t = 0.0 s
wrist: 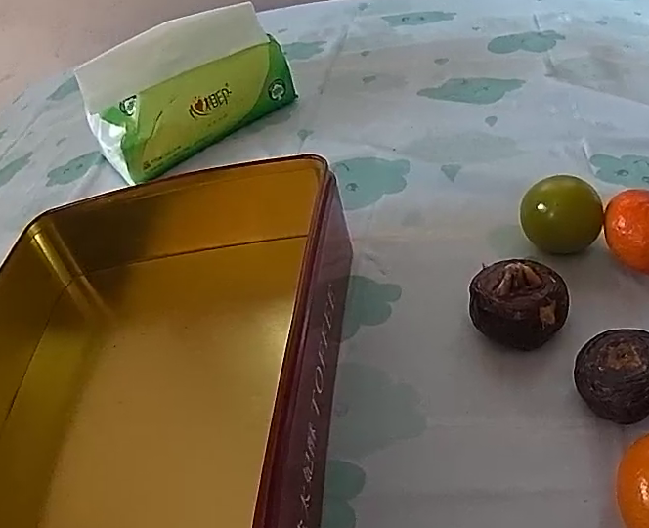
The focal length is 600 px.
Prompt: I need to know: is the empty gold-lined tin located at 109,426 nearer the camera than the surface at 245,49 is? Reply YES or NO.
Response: YES

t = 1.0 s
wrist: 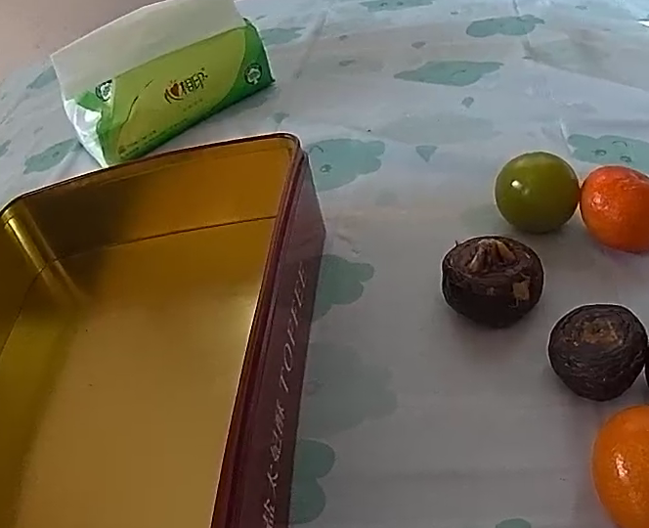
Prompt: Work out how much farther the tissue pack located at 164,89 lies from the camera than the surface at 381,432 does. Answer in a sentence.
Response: I'd say 18.2cm.

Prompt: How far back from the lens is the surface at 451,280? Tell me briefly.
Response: Close to 22.2cm.

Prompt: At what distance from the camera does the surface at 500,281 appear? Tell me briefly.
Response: 21.5cm.

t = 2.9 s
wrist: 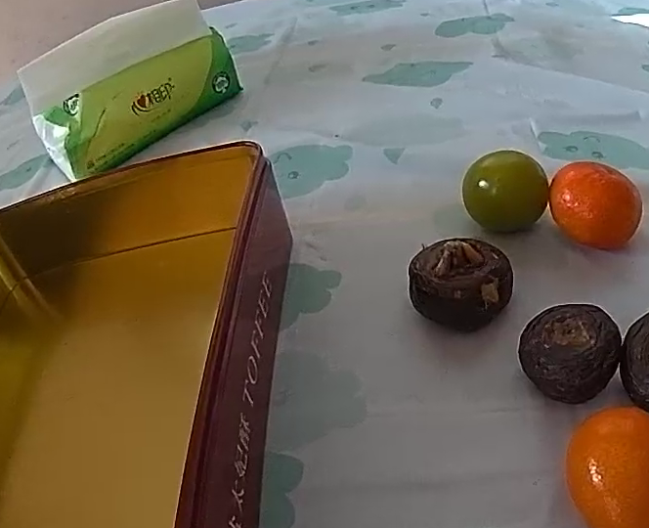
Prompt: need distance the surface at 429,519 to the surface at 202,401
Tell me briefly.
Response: Somewhere around 7.8cm.

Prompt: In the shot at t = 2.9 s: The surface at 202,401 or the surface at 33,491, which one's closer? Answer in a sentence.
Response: The surface at 202,401 sits closer.

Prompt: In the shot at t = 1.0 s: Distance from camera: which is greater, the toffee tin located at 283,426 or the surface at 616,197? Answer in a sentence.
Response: My answer is the surface at 616,197.

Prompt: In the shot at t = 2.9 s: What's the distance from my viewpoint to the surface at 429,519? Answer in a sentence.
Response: Its depth is about 17.0cm.

